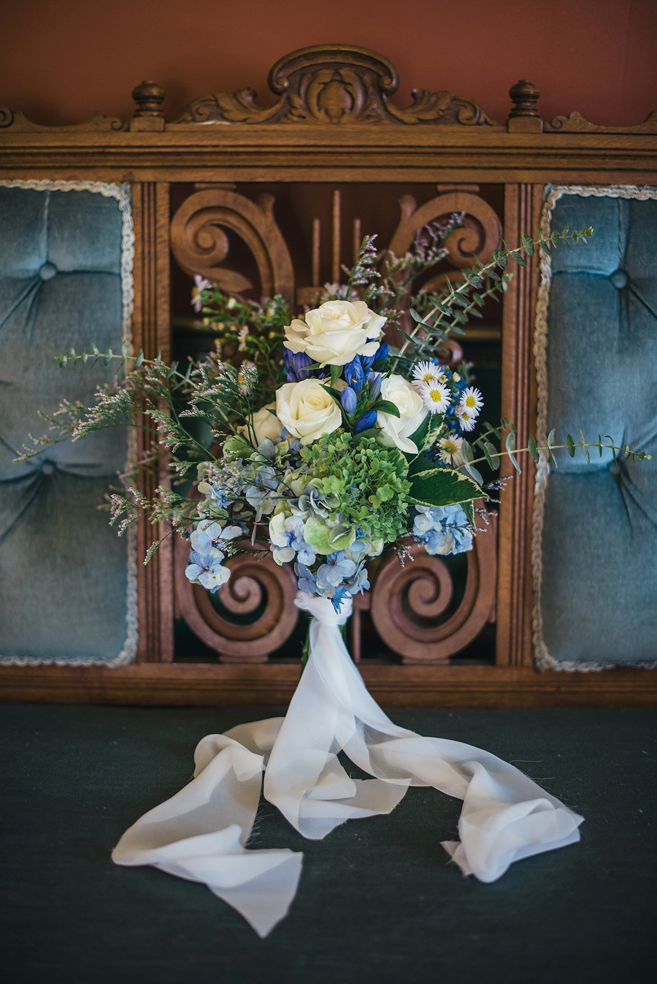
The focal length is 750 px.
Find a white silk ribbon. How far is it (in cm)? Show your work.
Position in the image: (329, 789)
Edges: (120, 840), (581, 817)
Size in the image = √((581 − 120)² + (840 − 817)²) = 462 px
True size ≈ 29.8 cm
Depth = focal length × true size ÷ size in the image = 750 × 29.8 ÷ 462 = 48.4 cm
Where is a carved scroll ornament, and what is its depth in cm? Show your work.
Position in the image: (336, 94)
Edges: (194, 100), (495, 124)
Size in the image = √((495 − 194)² + (124 − 100)²) = 302 px
True size ≈ 23.6 cm
Depth = focal length × true size ÷ size in the image = 750 × 23.6 ÷ 302 = 58.6 cm
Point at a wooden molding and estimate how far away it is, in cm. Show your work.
Position in the image: (524, 424)
Edges: (512, 664), (524, 184)
Size in the image = √((524 − 512)² + (664 − 184)²) = 480 px
True size ≈ 38.9 cm
Depth = focal length × true size ÷ size in the image = 750 × 38.9 ÷ 480 = 60.8 cm
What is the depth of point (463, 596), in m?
0.627
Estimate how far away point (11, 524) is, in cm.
61.0
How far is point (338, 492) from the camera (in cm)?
44.3
